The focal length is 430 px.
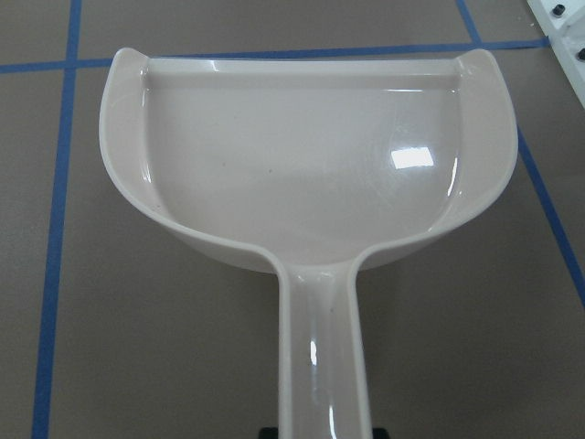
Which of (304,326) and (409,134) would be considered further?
(409,134)

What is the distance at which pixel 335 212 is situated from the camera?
25.0 centimetres

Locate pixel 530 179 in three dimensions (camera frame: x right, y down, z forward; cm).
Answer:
(20.7, -3.7, 36.9)

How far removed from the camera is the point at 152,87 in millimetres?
263

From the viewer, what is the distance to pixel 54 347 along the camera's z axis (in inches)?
11.17

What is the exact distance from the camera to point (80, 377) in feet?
0.911

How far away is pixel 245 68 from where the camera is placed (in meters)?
0.270

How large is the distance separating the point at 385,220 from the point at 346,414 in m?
0.128

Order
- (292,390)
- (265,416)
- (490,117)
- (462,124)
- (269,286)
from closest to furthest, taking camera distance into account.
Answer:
(292,390), (490,117), (462,124), (265,416), (269,286)

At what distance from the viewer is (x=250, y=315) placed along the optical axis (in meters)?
0.303

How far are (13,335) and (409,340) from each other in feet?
0.894

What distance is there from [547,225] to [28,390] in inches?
15.87

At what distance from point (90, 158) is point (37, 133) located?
0.052 meters

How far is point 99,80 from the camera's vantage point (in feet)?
1.236

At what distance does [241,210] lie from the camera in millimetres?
245

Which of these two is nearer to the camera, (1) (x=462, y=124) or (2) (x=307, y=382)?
(2) (x=307, y=382)

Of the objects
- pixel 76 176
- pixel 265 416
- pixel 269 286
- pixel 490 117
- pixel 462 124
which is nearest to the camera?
pixel 490 117

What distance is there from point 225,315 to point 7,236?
0.172m

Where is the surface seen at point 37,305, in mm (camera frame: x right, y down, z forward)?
(-177, 58, 294)

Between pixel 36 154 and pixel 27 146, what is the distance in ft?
0.034

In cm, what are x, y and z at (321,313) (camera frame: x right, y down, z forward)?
(1.0, 3.4, 15.7)

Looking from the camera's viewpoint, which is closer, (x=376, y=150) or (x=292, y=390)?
(x=292, y=390)

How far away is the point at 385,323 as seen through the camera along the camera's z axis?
30.8cm
